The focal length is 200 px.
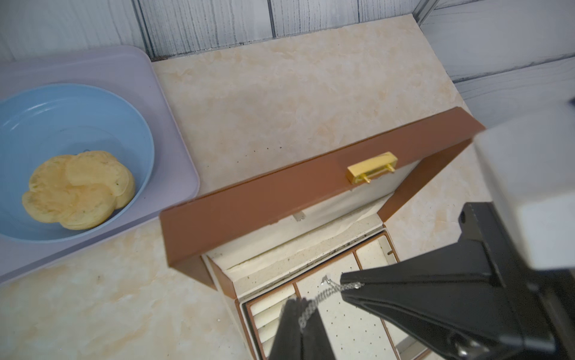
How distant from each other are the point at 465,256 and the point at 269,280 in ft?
0.628

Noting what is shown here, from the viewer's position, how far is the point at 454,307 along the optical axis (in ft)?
0.291

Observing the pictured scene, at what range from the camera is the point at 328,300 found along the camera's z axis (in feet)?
0.817

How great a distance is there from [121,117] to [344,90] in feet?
1.258

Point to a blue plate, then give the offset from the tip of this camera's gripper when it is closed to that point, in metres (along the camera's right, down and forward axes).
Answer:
[72, 124], offset (-0.301, -0.133, 0.177)

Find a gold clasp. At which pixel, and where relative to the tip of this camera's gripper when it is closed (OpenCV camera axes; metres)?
(372, 168), offset (0.046, -0.062, 0.022)

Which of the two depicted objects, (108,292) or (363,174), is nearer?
(363,174)

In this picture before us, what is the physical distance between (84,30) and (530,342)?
1.662ft

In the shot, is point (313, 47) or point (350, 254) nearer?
point (350, 254)

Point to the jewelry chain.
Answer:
(323, 294)

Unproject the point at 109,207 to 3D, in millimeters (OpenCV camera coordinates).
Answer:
(-221, 19, 241)

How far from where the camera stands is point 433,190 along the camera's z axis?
1.339 feet

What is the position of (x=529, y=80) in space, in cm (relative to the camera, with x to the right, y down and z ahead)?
(49.9, -21.9, 42.8)

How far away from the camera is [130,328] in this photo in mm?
246

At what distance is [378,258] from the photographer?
287 millimetres

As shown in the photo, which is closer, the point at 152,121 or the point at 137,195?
the point at 137,195

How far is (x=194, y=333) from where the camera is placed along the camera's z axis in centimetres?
26.0

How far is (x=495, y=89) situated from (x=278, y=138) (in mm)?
531

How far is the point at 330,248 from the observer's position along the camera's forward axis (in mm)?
266

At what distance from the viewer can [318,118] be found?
0.382 meters
